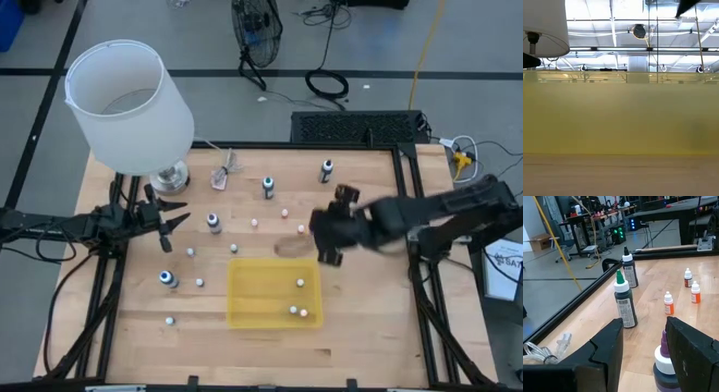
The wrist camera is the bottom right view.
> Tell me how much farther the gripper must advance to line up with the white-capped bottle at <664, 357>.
Approximately 3.0 in.
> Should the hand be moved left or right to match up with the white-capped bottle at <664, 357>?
From what I can see, right.
